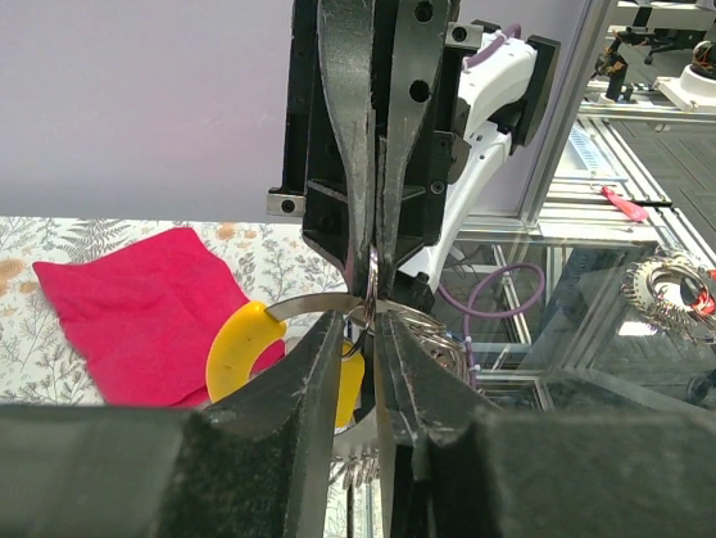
the spot at pixel [493, 188] z distance from camera - 82 centimeters.
the spot at pixel [625, 317] camera range - 69 centimeters.
the spot at pixel [714, 52] distance to camera - 111 centimeters.
lens-to-spot at pixel [28, 139] distance - 74 centimeters.
camera distance difference the spot at pixel [72, 384] vs the spot at pixel [311, 491] - 50 centimeters.
